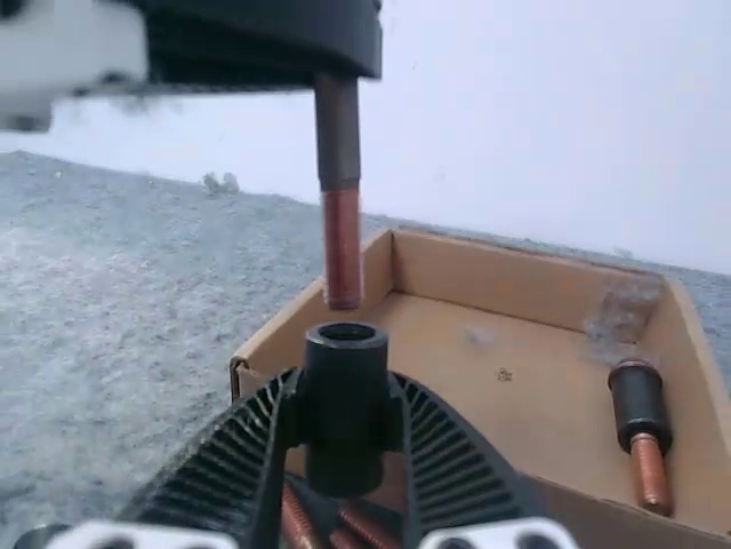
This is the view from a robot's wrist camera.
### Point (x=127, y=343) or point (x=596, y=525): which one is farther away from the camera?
point (x=127, y=343)

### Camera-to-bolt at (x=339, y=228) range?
around 11.2 centimetres

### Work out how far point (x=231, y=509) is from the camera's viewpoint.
around 8.0 centimetres

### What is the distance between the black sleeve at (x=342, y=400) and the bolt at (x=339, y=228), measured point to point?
around 3.8 centimetres

